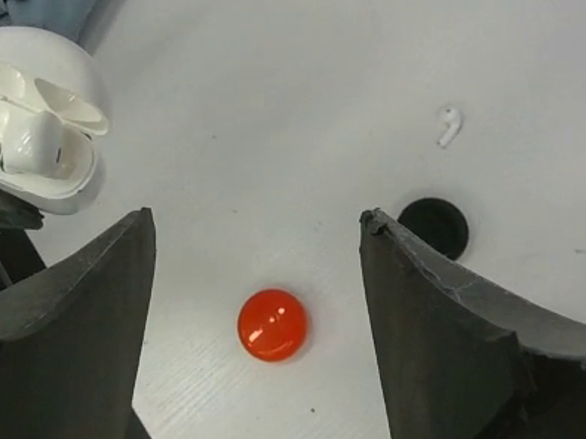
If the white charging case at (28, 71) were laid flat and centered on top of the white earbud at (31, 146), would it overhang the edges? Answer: Yes.
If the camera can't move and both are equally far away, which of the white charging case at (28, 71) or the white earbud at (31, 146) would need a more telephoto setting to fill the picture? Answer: The white earbud.
